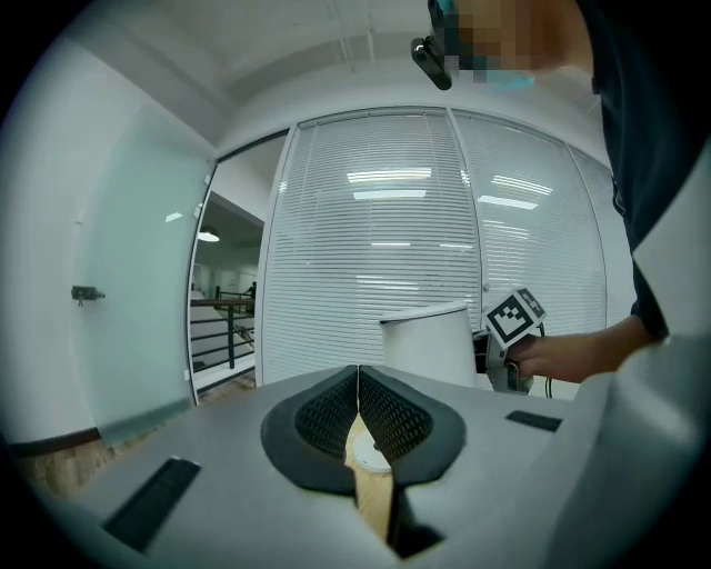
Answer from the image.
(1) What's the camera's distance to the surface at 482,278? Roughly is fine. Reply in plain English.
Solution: The depth at the surface at 482,278 is 69 centimetres.
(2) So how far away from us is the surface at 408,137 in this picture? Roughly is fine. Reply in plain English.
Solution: The estimated depth of the surface at 408,137 from the camera is 84 centimetres.
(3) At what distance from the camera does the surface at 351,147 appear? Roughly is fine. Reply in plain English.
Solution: The distance between the camera and the surface at 351,147 comes out to 90 centimetres.
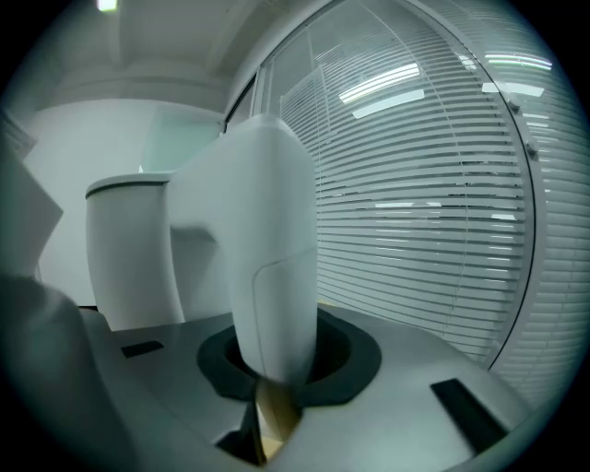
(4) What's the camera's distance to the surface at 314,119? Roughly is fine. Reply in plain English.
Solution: The depth at the surface at 314,119 is 47 centimetres.
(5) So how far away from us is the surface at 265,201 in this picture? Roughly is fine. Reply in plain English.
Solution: The estimated depth of the surface at 265,201 from the camera is 5 centimetres.
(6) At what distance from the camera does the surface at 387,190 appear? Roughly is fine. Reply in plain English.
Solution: The distance between the camera and the surface at 387,190 comes out to 31 centimetres.
